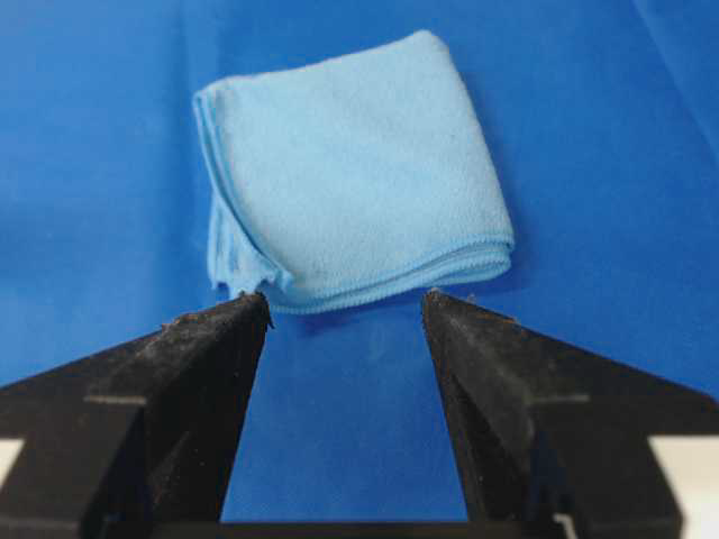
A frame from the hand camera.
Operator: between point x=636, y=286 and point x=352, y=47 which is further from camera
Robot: point x=352, y=47
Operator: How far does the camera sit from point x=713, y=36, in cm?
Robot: 42
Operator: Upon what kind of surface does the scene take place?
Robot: The scene takes place on a smooth, deep blue surface that resembles a cloth or mat.
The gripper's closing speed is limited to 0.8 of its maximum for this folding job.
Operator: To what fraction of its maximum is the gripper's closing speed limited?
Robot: 0.8 of its maximum
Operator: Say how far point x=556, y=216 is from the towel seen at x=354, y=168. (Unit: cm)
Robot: 11
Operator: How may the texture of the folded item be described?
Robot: It has a soft, slightly fuzzy texture, with stitching along its edges.
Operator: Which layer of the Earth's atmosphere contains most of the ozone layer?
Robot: The stratosphere
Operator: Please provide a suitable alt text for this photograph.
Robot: A folded light blue cloth lies on a blue surface in front of two dark gripper fingers.
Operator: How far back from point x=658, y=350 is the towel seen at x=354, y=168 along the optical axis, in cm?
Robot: 5
